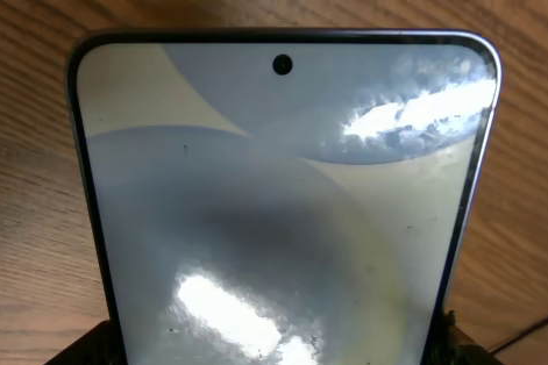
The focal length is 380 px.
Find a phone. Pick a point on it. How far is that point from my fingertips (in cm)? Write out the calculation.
Where the fingertips would meet: at (255, 343), depth ≈ 9.5 cm
Phone: at (283, 143), depth ≈ 6.8 cm
Forward = object depth - fingertip depth = 6.8 - 9.5 = -2.7 cm
Right of the fingertips ≈ 0.5 cm
Down from the fingertips ≈ -4.6 cm
Straight-line distance = √(forward² + right² + down²) = √((-2.7)² + 0.5² + (-4.6)²) = 5.4 cm
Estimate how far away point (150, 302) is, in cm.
8.2
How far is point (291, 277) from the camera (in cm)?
7.9
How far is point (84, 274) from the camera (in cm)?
20.7
